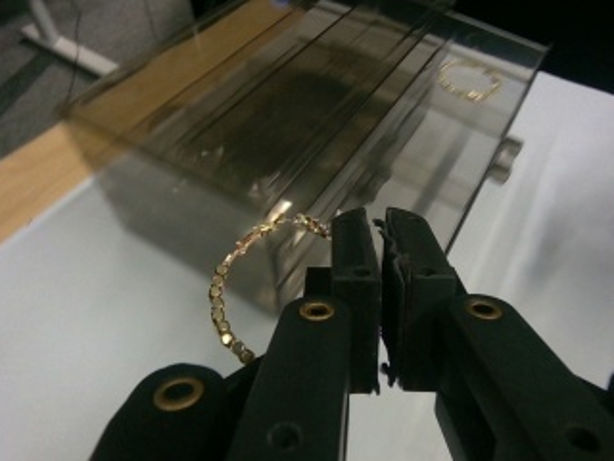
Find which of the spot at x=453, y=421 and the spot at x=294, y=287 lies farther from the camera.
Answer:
The spot at x=294, y=287
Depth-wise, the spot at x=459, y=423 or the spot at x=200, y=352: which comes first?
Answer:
The spot at x=459, y=423
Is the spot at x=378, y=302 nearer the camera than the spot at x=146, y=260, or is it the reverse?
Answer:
The spot at x=378, y=302
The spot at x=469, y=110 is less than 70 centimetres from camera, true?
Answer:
Yes
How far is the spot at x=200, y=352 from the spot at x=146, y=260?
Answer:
7.8 centimetres
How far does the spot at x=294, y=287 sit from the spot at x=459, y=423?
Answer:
18.8 centimetres
